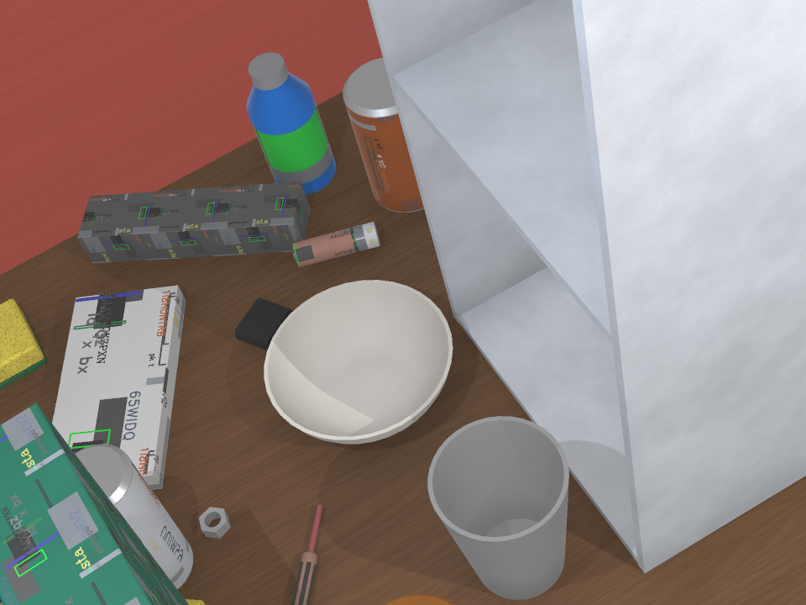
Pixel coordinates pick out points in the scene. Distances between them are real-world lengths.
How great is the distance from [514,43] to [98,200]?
1.527 feet

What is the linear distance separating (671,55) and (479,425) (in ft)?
1.18

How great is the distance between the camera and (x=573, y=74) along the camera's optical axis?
31.68 inches

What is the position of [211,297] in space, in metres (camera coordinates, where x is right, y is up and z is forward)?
(-0.159, 0.004, 1.106)

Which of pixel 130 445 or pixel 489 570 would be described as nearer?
pixel 489 570

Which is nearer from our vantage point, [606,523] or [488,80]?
[488,80]

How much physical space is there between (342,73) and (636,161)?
0.94 metres

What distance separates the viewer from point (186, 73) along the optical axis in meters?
1.38

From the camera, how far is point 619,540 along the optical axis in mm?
906

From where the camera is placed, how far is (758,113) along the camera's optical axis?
1.977ft

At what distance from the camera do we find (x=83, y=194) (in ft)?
4.65

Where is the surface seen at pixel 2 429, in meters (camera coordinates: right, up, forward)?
(-0.201, -0.064, 0.666)

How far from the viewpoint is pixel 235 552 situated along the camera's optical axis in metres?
0.96

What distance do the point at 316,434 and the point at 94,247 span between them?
30.9 centimetres

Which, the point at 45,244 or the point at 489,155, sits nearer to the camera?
the point at 489,155

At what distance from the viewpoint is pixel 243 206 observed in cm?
111.1

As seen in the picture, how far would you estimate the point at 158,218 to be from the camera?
3.682 feet

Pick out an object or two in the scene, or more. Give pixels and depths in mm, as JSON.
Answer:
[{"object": "bottle", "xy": [289, 125], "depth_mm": 1090}, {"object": "battery", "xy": [336, 244], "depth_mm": 1090}]
